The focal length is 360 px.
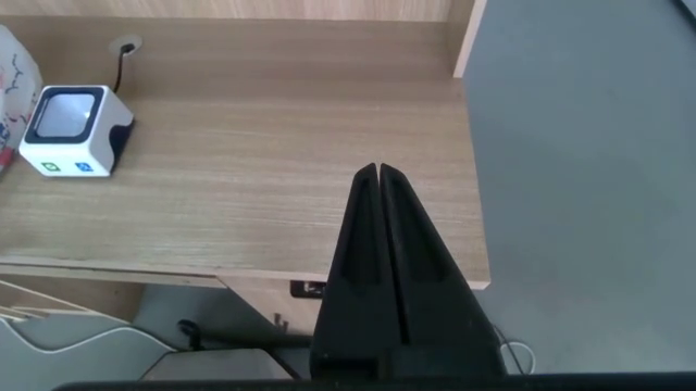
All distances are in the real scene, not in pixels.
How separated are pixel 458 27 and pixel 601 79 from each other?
4.707 feet

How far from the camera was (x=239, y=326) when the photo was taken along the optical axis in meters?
1.019

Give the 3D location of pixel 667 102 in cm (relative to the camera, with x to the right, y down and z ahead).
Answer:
(138.1, -39.2, 150.7)

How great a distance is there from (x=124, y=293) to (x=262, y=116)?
2.837 feet

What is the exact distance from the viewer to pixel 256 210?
453mm

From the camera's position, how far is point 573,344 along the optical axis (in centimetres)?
100.4

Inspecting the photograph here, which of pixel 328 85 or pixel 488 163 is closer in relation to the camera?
pixel 328 85

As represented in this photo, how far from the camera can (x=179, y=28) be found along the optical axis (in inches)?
24.88

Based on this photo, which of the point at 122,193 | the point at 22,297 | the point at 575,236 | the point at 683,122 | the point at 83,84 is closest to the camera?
the point at 122,193

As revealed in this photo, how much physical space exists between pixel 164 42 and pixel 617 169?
1.517m

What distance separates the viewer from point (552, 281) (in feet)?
3.588

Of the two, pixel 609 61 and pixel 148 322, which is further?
pixel 609 61

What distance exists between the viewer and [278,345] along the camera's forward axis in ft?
3.242

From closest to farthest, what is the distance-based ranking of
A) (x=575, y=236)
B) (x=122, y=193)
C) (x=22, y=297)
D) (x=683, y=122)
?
(x=122, y=193) → (x=22, y=297) → (x=575, y=236) → (x=683, y=122)

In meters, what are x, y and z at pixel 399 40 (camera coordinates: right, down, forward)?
(0.092, -0.264, 0.609)

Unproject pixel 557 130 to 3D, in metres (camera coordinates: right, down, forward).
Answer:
(0.848, -0.253, 1.412)

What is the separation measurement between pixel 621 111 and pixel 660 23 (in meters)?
0.466

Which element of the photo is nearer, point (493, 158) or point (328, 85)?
point (328, 85)

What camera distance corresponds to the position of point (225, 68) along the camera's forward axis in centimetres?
58.0

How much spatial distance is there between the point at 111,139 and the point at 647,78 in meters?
2.062

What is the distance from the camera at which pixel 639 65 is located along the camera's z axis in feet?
5.329

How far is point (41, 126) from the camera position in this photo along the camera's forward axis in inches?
17.77

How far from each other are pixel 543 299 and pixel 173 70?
113.7 cm
